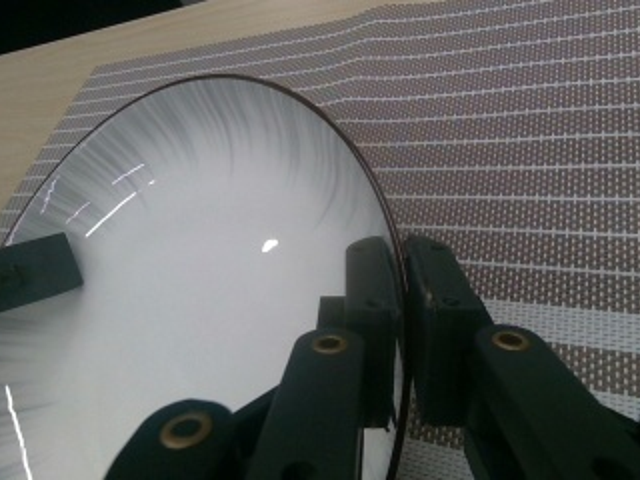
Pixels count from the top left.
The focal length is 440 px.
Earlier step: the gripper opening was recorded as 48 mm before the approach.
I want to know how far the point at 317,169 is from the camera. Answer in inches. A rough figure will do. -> 6 in.
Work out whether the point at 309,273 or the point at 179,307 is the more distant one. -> The point at 179,307.
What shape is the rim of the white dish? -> The rim of the dish is round.
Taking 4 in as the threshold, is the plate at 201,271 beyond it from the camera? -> Yes.
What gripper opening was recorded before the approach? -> The recorded gripper opening was 48 mm.
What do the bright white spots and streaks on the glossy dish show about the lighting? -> Overhead lights reflecting off it
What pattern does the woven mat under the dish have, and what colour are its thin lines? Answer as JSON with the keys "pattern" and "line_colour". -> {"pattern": "stripes", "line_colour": "white"}
